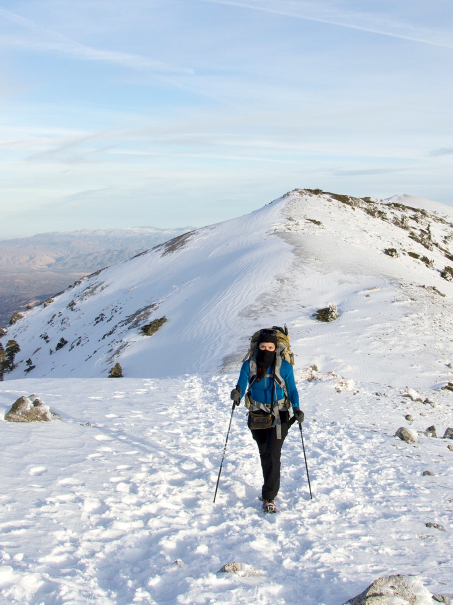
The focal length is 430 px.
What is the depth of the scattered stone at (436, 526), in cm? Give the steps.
Endpoints: (425, 523), (445, 528)
Actual size: about 30.0 cm
Size in the image = sqrt((445 - 425)^2 + (528 - 523)^2) = 21 px
Depth = focal length * actual size / size in the image = 430 * 30.0 / 21 = 614.3 cm
